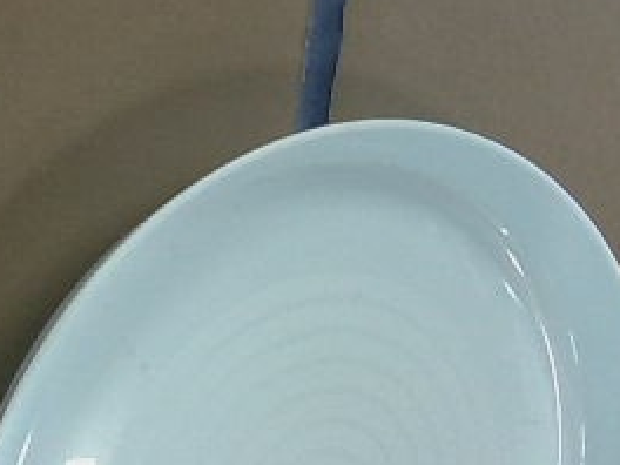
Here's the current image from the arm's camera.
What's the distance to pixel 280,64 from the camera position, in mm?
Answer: 239
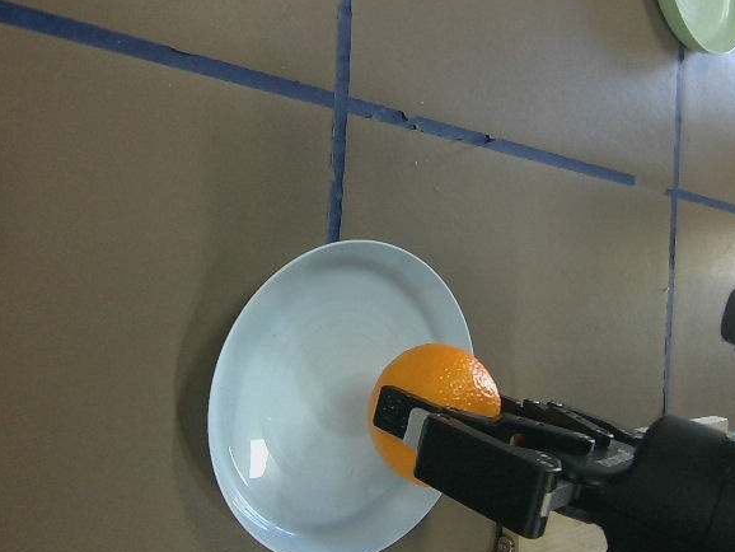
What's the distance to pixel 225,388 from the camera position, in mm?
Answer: 315
